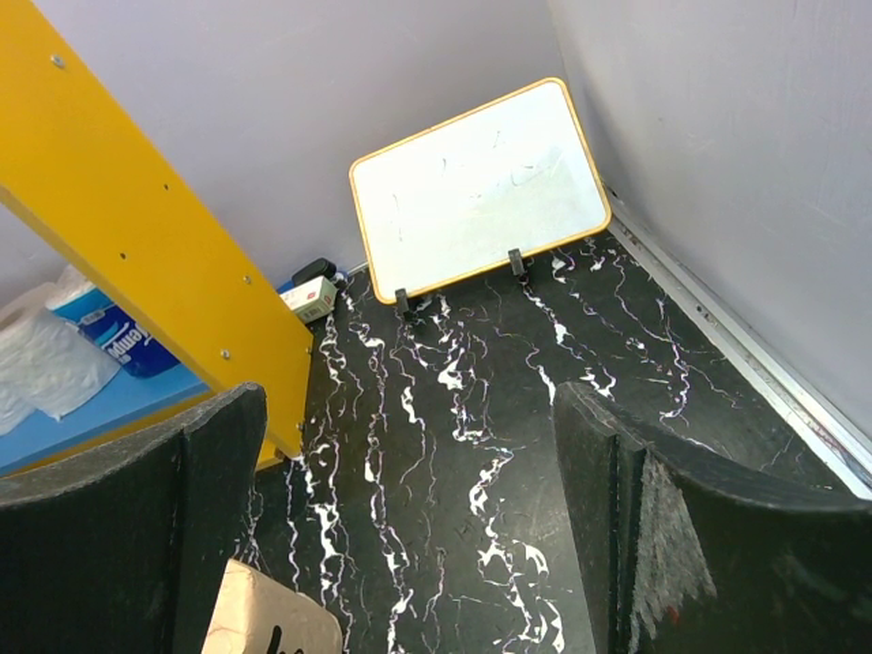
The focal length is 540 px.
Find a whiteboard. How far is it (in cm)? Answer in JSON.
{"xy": [500, 177], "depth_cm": 65.3}
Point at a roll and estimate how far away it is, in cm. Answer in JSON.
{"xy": [52, 368], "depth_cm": 54.4}
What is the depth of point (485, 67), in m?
0.71
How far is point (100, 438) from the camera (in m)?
0.55
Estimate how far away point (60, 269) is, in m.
0.77
